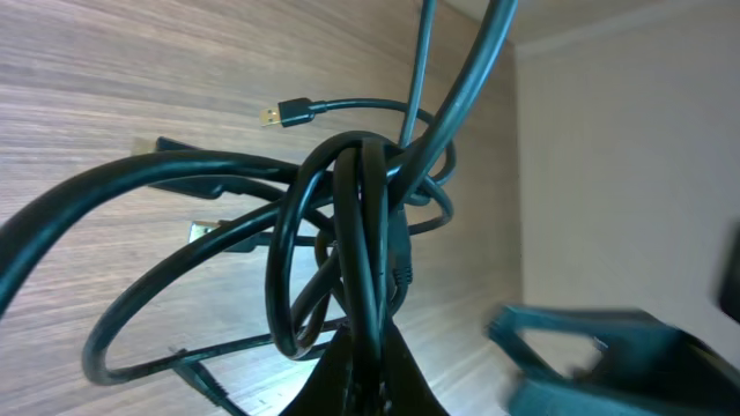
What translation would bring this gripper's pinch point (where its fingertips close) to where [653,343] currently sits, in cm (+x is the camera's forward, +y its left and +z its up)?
(7.6, -13.1, -2.8)

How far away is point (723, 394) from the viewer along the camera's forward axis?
13.9 cm

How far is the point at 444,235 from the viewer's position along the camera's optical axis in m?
0.618

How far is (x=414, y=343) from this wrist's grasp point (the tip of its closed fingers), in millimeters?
498

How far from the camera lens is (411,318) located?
553 mm

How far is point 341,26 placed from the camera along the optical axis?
0.464 meters

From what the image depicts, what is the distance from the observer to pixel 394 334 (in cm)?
8.4

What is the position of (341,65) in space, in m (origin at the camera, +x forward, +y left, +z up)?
(0.465, 0.036, 0.179)

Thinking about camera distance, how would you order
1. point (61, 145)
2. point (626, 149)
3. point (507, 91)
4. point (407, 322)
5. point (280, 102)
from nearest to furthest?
point (61, 145)
point (280, 102)
point (407, 322)
point (626, 149)
point (507, 91)

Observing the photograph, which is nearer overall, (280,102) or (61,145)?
(61,145)

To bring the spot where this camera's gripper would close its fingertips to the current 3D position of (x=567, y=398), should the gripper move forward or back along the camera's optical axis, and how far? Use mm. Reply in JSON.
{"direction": "forward", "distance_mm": 31}

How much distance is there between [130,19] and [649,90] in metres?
0.791

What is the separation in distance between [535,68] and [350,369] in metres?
0.883

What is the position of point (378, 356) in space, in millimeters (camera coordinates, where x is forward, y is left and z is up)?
(75, -2, -30)

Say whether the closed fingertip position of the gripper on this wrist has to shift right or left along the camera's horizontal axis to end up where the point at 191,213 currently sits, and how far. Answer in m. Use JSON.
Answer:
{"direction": "left", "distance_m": 0.160}

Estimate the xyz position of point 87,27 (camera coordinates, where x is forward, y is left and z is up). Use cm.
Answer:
(28.2, 21.6, 13.8)

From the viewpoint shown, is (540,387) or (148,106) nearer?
(540,387)

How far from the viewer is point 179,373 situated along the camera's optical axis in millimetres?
323

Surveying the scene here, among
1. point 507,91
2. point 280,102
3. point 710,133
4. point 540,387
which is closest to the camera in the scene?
point 540,387

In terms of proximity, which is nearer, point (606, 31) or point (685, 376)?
point (685, 376)

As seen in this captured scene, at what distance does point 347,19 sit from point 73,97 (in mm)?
316

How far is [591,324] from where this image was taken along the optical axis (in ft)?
0.567

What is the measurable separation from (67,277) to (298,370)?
23.8 centimetres

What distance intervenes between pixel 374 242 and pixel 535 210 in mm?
813

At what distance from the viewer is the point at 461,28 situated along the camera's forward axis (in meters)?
0.666

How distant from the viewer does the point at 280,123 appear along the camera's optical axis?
0.401 m

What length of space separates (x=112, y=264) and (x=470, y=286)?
0.547m
